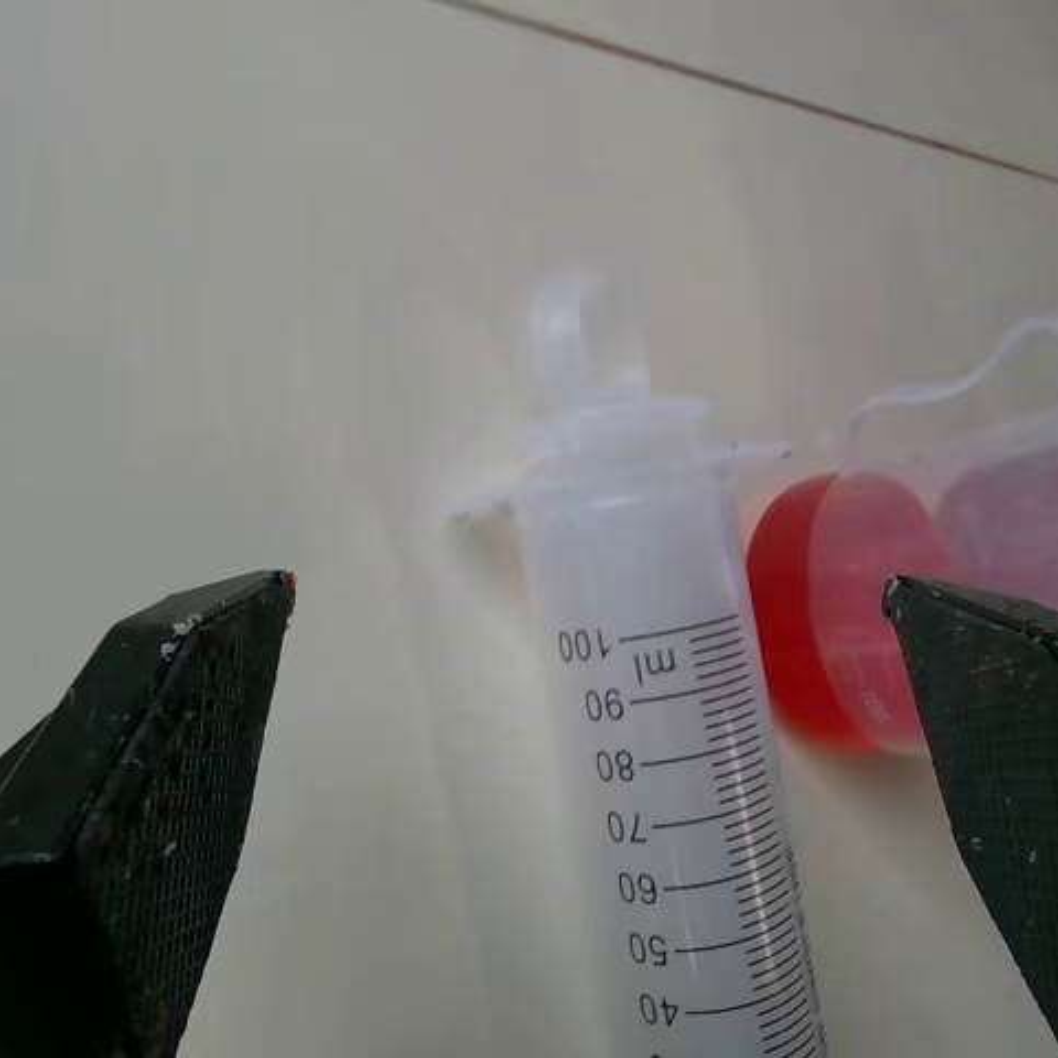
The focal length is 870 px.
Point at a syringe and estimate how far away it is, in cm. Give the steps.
Pixel: (675, 726)
Endpoints: (550, 691), (756, 658)
Size in pixels = sqrt((756 - 550)^2 + (691 - 658)^2) = 209 px
Physical size ≈ 3.7 cm
Distance from the camera = focal length * physical size / size in pixels = 870 * 3.7 / 209 = 15.4 cm
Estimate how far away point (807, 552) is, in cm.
18.1
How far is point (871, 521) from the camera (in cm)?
17.7
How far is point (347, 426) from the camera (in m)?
0.153
